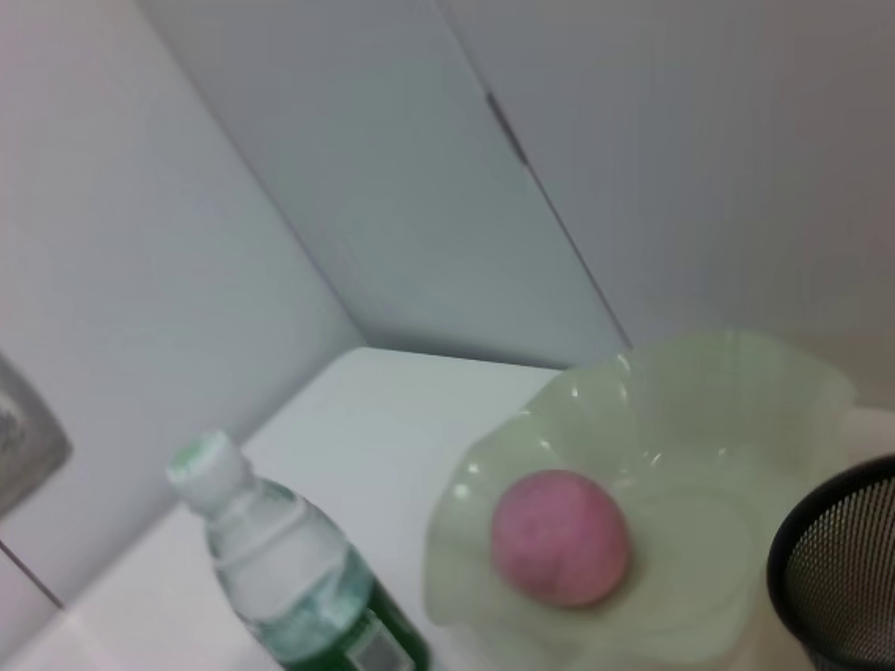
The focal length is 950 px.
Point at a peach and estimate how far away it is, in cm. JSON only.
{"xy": [563, 538], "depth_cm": 44.3}
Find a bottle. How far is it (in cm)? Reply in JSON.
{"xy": [283, 579], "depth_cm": 41.4}
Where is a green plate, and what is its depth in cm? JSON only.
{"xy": [769, 406], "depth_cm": 46.5}
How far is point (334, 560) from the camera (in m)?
0.424
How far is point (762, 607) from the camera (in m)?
0.410
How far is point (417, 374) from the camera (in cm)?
79.0
